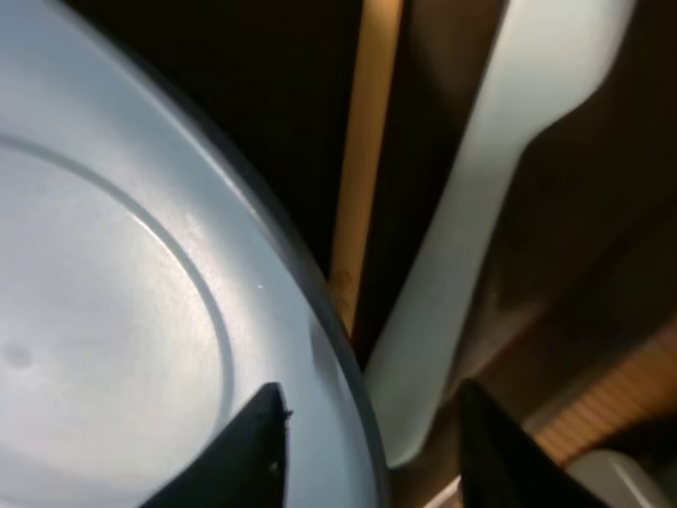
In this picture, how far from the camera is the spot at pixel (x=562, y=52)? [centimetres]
8.8
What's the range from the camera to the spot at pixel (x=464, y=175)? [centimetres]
10.0
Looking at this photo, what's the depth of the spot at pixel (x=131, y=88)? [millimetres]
98
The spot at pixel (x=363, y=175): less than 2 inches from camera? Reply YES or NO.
NO
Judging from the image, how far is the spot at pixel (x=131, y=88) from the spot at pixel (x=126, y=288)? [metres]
0.049
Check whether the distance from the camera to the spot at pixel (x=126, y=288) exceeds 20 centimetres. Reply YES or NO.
NO
